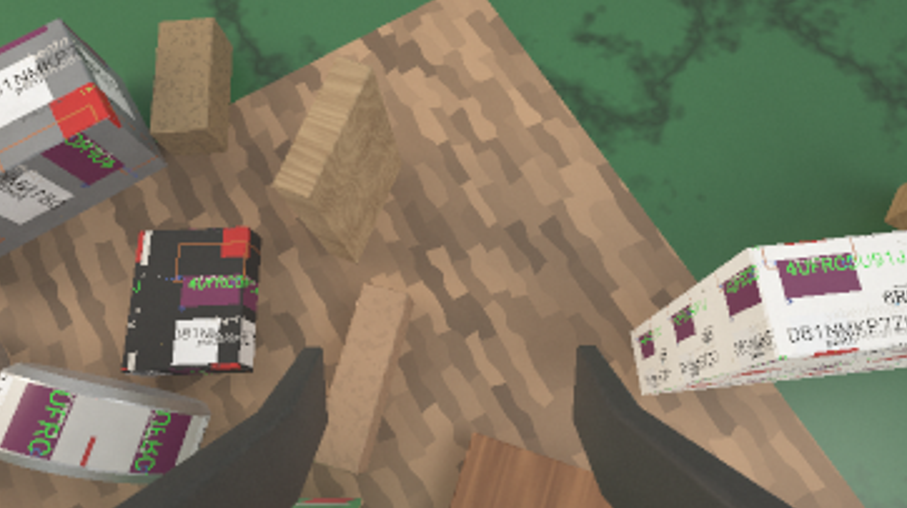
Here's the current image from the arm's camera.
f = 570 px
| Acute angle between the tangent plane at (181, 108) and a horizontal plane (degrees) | 0 |
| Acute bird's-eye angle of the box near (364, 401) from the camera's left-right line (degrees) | 75 |
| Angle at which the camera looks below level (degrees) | 72 |
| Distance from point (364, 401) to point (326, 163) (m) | 0.114 |
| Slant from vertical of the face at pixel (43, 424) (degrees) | 83 |
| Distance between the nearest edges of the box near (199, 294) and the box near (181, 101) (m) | 0.055 |
